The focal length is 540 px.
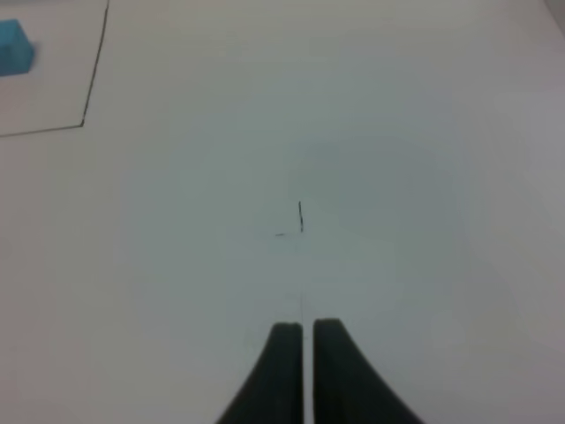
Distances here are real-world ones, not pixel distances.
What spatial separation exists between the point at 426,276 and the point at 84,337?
258 mm

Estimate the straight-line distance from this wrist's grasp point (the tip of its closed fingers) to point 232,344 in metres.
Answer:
0.28

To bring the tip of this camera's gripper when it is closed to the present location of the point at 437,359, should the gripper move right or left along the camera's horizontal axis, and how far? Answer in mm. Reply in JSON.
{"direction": "right", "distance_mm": 102}

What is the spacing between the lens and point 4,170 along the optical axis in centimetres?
50.2

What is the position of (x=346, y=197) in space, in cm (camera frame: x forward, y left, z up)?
(45.6, -5.3, 1.3)

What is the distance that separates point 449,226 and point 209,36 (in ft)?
1.12

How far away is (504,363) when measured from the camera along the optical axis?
365 mm

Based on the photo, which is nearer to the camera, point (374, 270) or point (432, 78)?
point (374, 270)

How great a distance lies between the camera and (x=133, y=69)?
574mm

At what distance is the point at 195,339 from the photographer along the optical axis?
391mm

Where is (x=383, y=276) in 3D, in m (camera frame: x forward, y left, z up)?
(0.410, -0.075, -0.049)

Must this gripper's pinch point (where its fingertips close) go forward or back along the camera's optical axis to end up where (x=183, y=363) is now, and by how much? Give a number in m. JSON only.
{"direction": "forward", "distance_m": 0.261}

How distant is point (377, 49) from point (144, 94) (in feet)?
0.81

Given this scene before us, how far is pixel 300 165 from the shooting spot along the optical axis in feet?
1.58

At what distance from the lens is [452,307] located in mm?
391

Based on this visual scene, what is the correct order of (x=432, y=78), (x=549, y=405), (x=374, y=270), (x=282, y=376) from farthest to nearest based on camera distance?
(x=432, y=78)
(x=374, y=270)
(x=549, y=405)
(x=282, y=376)

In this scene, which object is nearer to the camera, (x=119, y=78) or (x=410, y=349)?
(x=410, y=349)

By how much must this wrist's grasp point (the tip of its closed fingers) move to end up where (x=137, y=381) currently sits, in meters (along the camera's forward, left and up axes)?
(0.256, 0.105, -0.087)

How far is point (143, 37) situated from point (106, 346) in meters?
0.36

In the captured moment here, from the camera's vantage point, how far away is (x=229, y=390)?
1.205 ft

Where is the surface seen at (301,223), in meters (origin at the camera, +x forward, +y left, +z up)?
(0.443, -0.014, -0.009)

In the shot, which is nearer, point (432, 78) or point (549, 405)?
point (549, 405)

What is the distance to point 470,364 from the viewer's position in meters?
0.37

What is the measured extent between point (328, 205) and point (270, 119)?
11.7cm

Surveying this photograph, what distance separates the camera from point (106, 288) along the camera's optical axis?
421 mm

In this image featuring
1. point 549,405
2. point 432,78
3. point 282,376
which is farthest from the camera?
point 432,78

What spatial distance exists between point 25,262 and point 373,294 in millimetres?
280
